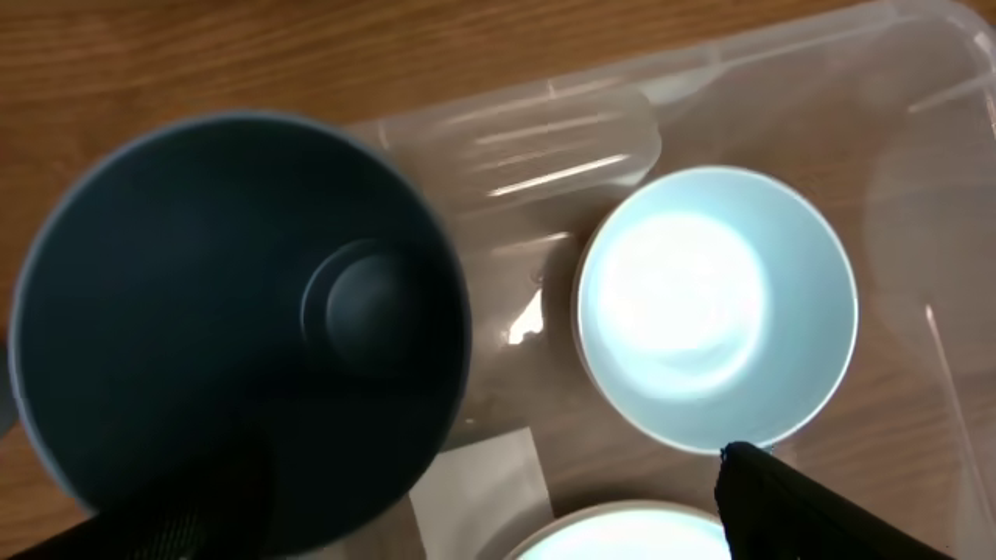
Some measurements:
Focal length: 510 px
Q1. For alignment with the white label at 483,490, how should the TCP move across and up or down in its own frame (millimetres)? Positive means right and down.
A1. -9, 150

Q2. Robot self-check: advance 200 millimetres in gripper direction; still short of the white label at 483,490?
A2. No.

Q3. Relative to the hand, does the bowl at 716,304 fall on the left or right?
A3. right

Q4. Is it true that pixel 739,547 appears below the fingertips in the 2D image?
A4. Yes.

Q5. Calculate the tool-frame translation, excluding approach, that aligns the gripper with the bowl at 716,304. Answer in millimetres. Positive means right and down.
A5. 109, 49

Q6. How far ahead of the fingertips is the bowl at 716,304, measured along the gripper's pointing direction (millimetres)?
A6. 151

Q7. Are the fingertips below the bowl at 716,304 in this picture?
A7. Yes.

